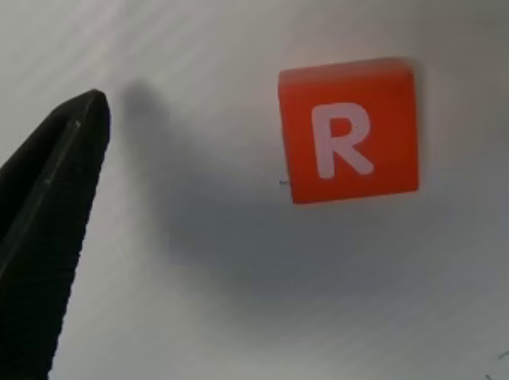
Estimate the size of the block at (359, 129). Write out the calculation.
Actual size ≈ 3.0 cm
Edges: (283, 138), (418, 123)
Size in the image = √((418 - 283)² + (138 - 123)²) = 136 px
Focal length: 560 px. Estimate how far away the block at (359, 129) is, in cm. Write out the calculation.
Distance = focal length · actual size / size in the image = 560 · 3.0 / 136 = 12.4 cm
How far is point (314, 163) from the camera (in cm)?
12.5
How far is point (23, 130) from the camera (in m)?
0.141
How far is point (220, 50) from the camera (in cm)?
13.3
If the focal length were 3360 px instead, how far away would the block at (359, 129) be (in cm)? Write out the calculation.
Distance = focal length · actual size / size in the image = 3360 · 3.0 / 136 = 74.1 cm
